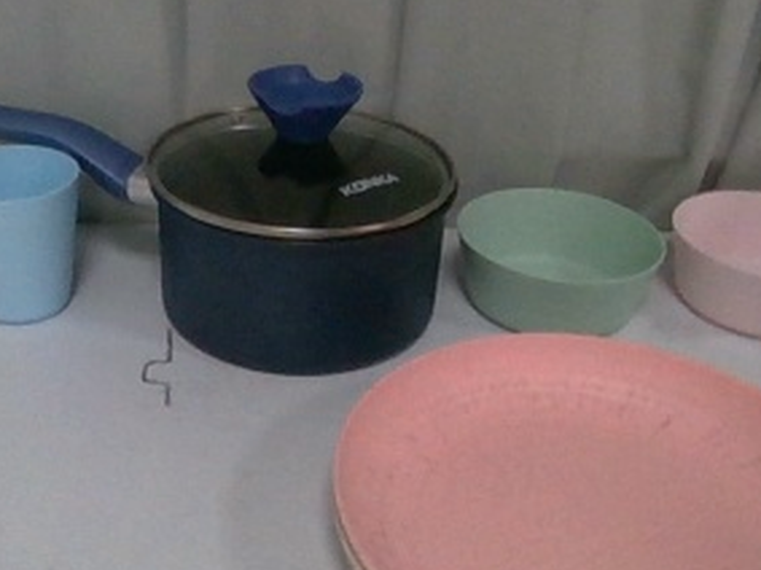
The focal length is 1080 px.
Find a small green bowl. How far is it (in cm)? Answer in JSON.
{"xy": [574, 286], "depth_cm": 57.8}
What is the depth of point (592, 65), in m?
0.650
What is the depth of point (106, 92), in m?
0.650
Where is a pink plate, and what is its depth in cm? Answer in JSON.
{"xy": [579, 514], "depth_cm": 46.6}
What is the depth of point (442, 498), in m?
0.475
